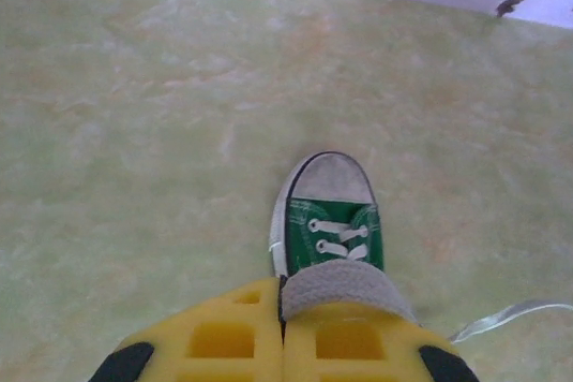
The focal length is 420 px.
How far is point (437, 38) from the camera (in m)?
0.564
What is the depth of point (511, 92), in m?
0.549
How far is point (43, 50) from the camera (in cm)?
38.0
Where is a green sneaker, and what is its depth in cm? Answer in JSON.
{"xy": [326, 217], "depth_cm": 33.2}
